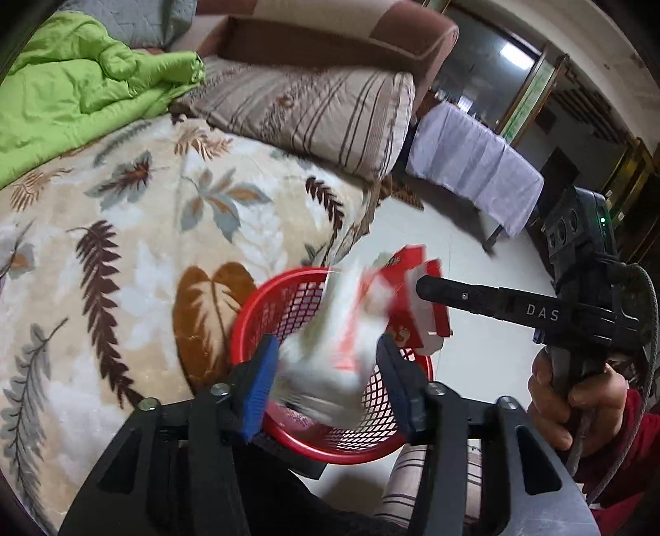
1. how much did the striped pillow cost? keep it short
can't tell from the photo
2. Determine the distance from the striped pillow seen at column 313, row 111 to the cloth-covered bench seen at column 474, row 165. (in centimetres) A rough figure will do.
151
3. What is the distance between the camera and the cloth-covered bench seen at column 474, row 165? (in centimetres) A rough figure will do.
145
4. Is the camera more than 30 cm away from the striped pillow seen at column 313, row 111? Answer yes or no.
Yes.
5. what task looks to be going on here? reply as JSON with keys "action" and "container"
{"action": "moving packaging-like items at a basket with a gripper", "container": "red plastic basket"}
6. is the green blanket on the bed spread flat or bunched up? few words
bunched up
